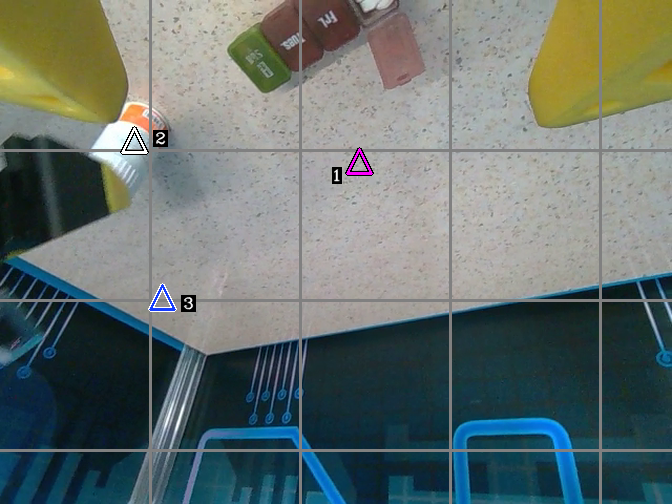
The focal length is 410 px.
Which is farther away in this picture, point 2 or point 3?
Point 3

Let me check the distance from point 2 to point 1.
7.5 inches

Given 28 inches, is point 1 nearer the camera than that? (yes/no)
Yes

